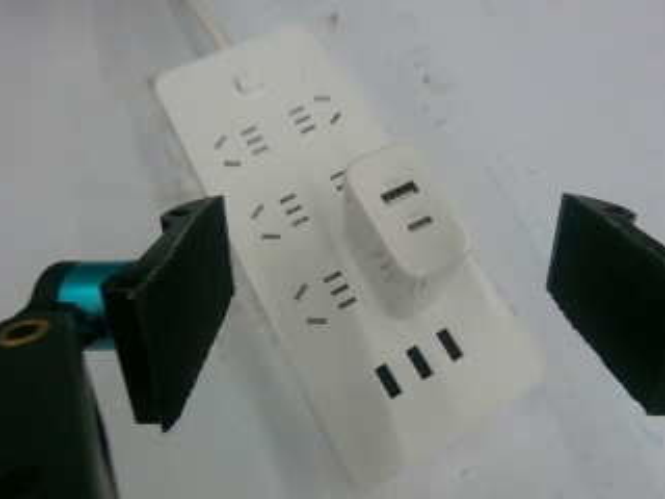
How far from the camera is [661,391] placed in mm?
78

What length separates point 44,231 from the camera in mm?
230

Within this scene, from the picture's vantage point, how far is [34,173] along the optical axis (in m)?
0.244

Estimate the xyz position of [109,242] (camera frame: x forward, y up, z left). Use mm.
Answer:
(227, 4, 110)

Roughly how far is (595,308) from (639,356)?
0.014 metres

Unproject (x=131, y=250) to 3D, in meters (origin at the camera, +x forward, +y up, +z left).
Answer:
(0.224, -0.001, 0.098)

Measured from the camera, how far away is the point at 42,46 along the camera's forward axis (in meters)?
0.280

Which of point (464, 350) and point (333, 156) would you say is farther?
point (333, 156)

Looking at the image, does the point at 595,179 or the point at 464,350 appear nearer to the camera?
the point at 464,350

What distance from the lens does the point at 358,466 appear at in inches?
6.23

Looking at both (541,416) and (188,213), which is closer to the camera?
(188,213)

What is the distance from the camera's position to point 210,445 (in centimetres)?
18.8

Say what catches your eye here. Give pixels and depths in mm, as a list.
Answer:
- strip [279, 208]: 197 mm
- charger [406, 235]: 139 mm

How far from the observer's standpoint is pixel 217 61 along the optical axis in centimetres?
23.1

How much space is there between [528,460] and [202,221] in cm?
16.6

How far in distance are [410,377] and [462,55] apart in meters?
0.202

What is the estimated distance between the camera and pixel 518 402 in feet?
0.629

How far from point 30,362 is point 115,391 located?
0.150 meters
